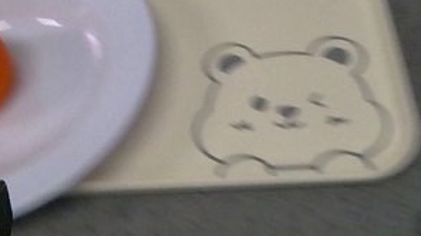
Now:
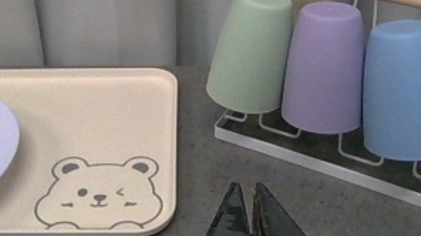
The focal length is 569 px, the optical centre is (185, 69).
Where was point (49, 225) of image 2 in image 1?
[222, 163]
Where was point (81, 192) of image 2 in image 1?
[257, 103]
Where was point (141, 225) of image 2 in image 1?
[364, 158]
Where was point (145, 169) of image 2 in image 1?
[347, 59]
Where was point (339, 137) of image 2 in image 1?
out of view
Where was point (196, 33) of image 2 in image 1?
out of view
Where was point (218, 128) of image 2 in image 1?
out of view
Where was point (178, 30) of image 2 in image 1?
out of view
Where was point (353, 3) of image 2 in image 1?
out of view
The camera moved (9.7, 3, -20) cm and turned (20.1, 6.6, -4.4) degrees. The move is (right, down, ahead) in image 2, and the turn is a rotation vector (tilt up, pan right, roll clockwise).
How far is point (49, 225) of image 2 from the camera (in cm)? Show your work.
Same point in image 1: (222, 163)
Lens distortion: small
With the camera's turn undone = (222, 163) rotated by (-20.1, -6.6, 4.4) degrees = (140, 391)
Disparity in y = 391 - 225 = 166 px
Pixels from centre = 391 - 69 = 322 px
Depth = (focal length * move down - pixels from centre * move ahead) / disparity = (569 * 3 - 322 * (-20)) / 166 = (1707 - (-6440)) / 166 = 8147 / 166 = 49.1 cm
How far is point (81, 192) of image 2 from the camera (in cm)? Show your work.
Same point in image 1: (257, 103)
Lens distortion: small
With the camera's turn undone = (257, 103) rotated by (-20.1, -6.6, 4.4) degrees = (183, 319)
Disparity in y = 319 - 192 = 127 px
Pixels from centre = 319 - 69 = 250 px
Depth = (focal length * move down - pixels from centre * move ahead) / disparity = (569 * 3 - 250 * (-20)) / 127 = (1707 - (-5000)) / 127 = 6707 / 127 = 52.8 cm
